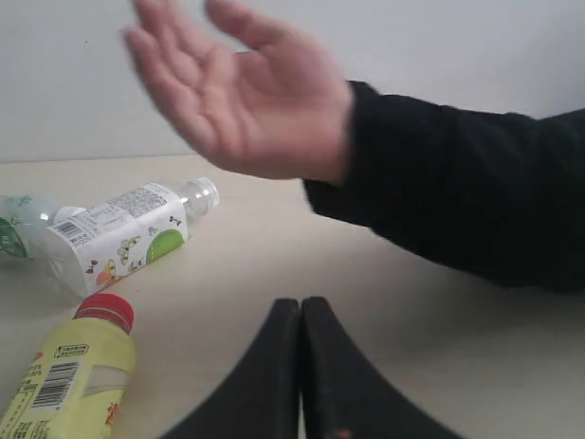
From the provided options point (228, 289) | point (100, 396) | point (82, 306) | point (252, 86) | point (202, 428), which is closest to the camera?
point (202, 428)

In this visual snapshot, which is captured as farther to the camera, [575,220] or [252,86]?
[575,220]

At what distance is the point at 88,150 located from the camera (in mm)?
686

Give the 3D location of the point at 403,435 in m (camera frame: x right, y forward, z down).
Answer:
(0.015, 0.063, 0.029)

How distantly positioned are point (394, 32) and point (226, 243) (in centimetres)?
36.4

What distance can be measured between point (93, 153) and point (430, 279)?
515 mm

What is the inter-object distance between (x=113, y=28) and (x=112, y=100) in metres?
0.096

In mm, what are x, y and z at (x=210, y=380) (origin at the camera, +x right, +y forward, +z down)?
(-59, 346, 117)

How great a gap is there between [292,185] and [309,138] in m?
0.352

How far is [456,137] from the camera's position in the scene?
0.880 feet

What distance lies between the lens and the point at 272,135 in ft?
0.802

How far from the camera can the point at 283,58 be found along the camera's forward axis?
24.3 cm

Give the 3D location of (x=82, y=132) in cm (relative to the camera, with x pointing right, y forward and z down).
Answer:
(-30.1, 67.0, -12.5)

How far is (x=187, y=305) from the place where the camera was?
0.413 meters

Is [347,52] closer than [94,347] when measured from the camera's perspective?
No

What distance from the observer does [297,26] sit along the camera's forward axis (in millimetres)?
604

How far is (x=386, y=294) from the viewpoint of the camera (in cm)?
42.0

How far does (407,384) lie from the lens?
1.112 feet

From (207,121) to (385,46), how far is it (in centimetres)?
46.5

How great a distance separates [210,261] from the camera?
46.7 centimetres

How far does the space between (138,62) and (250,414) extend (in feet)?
0.665

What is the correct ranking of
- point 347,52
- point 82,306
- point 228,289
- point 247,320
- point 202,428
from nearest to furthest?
1. point 202,428
2. point 82,306
3. point 247,320
4. point 228,289
5. point 347,52

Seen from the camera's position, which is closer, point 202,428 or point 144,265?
point 202,428
